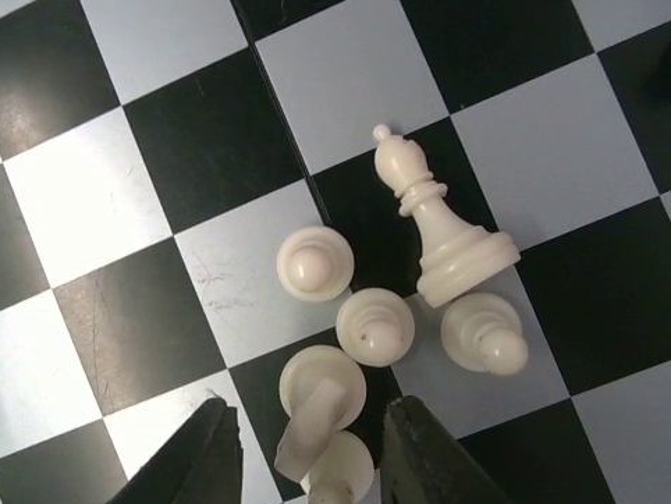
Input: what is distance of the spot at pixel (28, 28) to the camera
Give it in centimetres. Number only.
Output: 11.9
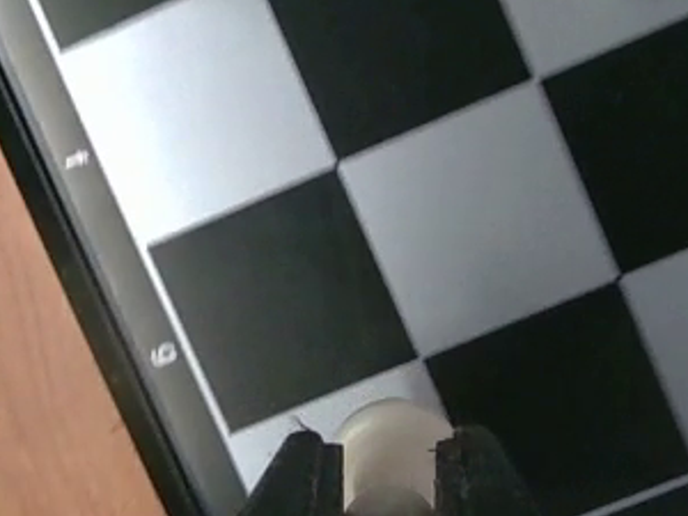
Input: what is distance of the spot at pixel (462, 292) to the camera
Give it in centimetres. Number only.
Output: 13.4
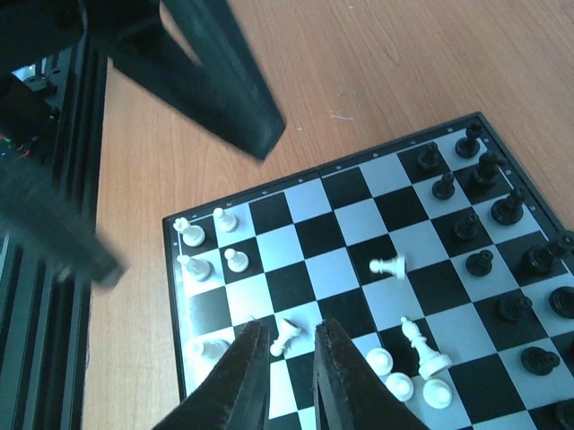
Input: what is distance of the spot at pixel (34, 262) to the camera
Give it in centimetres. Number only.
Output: 33.5
